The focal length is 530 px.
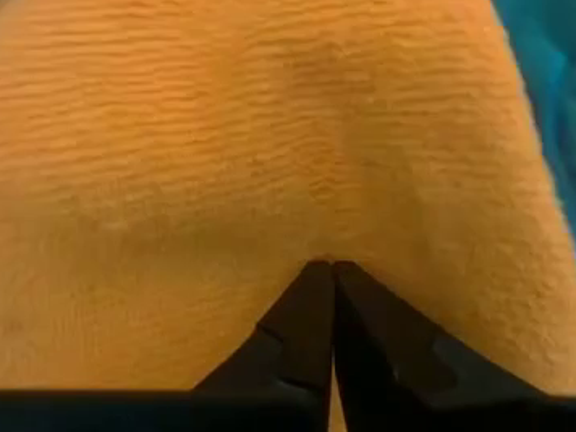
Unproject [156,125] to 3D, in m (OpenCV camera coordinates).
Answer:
(-0.024, -0.017, 0.096)

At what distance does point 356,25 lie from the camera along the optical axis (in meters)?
0.091

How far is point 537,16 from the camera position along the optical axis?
0.182 metres

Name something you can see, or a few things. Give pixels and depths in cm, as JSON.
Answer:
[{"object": "orange towel", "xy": [203, 173], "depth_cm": 9.8}]

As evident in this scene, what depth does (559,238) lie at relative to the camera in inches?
3.69

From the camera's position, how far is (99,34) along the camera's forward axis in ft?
0.304

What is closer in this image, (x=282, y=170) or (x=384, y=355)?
(x=384, y=355)

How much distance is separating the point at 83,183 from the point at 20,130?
0.048ft

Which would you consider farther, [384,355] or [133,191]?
[133,191]

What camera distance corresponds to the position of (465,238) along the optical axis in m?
0.094

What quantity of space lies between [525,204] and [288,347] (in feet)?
0.166

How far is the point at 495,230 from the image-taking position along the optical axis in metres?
0.092

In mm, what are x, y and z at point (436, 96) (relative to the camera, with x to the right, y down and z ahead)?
(25, -21, 90)

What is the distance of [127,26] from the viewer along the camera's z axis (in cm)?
9.3

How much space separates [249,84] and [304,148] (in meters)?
0.016

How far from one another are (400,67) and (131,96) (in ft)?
0.159

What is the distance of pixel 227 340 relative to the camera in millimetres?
109
